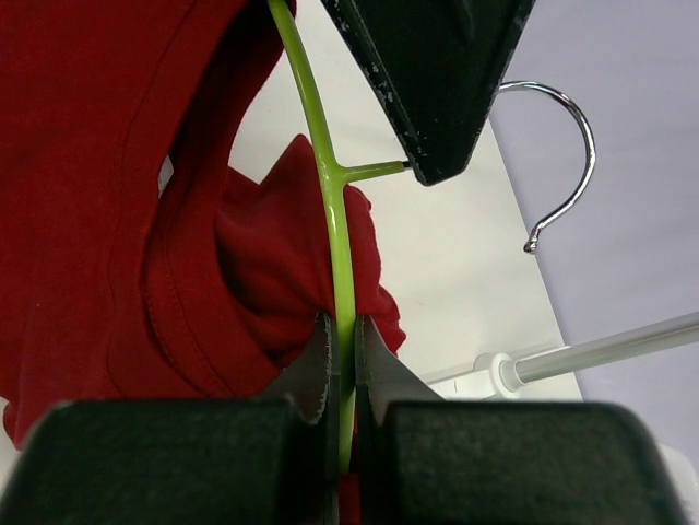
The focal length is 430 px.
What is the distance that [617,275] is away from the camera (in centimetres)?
60.6

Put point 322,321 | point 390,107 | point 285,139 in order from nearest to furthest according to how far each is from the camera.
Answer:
point 390,107
point 322,321
point 285,139

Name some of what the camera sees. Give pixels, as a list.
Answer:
- lime-green hanger [329, 197]

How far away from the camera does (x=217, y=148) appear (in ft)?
0.524

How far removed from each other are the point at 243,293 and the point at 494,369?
396mm

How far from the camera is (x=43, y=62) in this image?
0.495 ft

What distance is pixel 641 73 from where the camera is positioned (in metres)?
0.587

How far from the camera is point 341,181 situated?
13.6cm

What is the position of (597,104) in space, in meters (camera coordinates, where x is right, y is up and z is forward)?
(0.364, 0.242, 0.630)

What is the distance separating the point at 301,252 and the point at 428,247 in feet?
1.273

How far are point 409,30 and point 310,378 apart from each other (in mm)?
79

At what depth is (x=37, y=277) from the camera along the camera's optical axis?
14.8 centimetres

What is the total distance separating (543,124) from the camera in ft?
2.281

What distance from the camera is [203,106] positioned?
0.161 m

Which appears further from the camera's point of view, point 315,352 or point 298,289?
point 298,289

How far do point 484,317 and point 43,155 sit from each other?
49.0cm

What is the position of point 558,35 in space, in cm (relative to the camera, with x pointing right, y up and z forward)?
(32.8, 37.0, 67.7)

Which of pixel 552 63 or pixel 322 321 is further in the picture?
pixel 552 63
